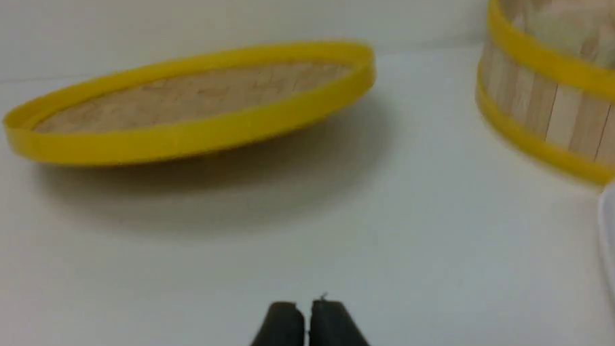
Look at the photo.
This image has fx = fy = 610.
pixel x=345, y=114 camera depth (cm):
50.8
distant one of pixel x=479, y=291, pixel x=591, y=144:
pixel x=591, y=144
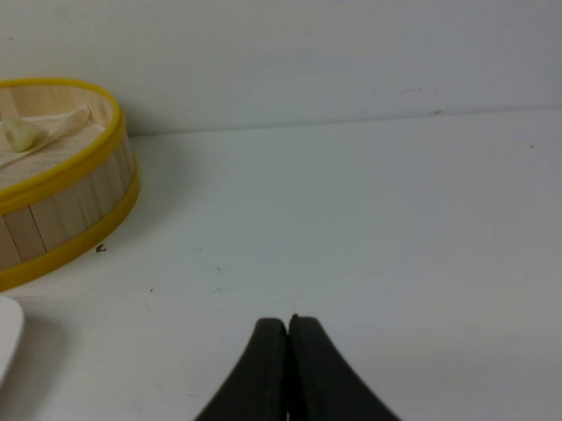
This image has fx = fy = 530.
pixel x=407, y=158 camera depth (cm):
47.7
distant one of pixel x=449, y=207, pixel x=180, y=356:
pixel x=449, y=207
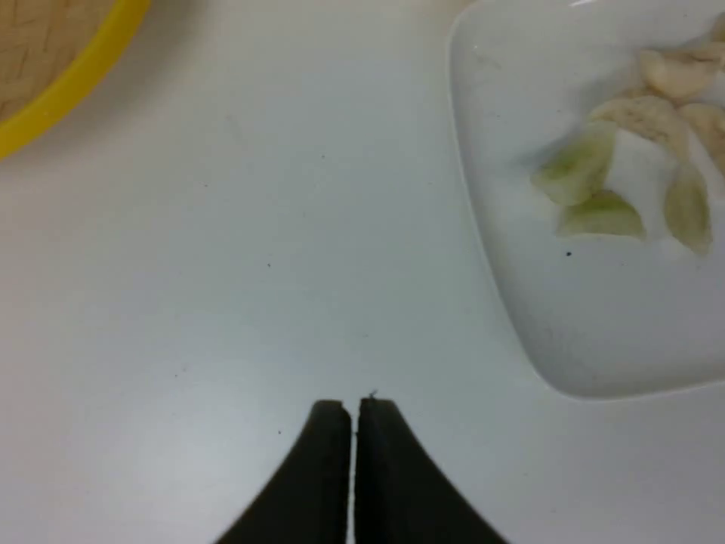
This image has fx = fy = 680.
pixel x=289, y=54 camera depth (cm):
40.1
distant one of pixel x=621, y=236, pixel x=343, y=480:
pixel x=621, y=236
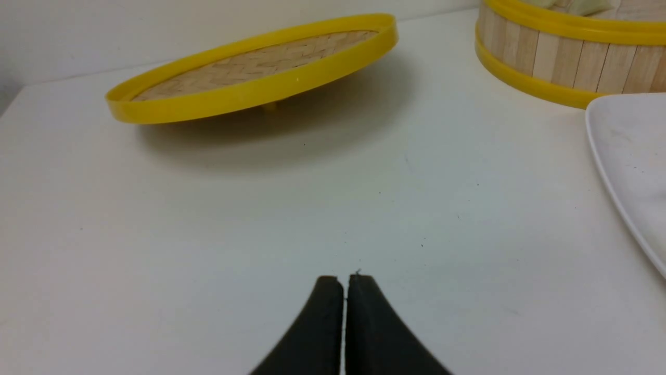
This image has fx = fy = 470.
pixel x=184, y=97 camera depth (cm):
31.1
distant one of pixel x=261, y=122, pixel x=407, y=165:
pixel x=261, y=122
